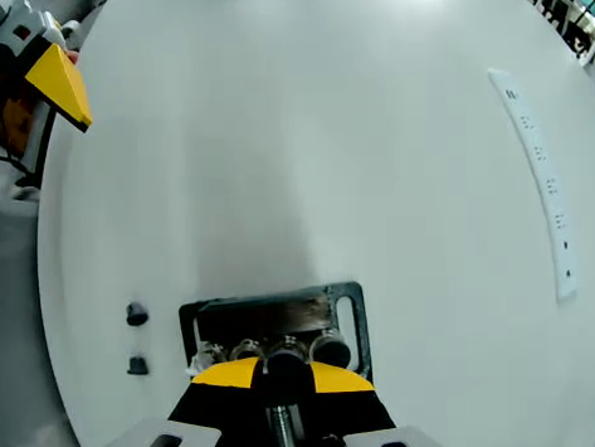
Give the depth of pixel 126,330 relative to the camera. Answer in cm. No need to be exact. Pixel 126,330 sits about 18 cm away.
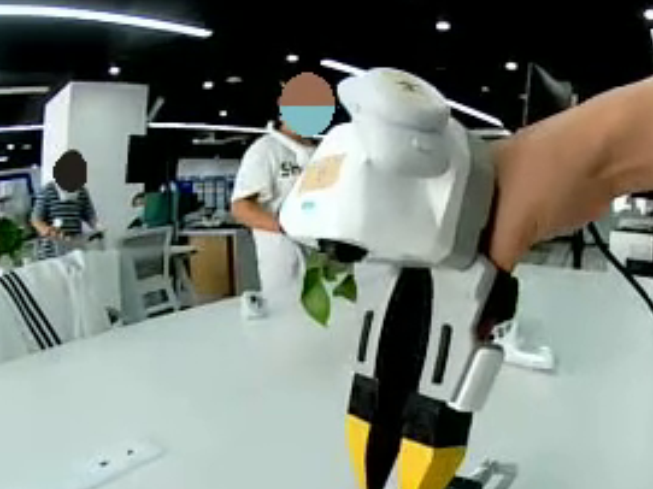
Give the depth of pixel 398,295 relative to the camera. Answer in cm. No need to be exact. Pixel 398,295 sits about 23 cm away.
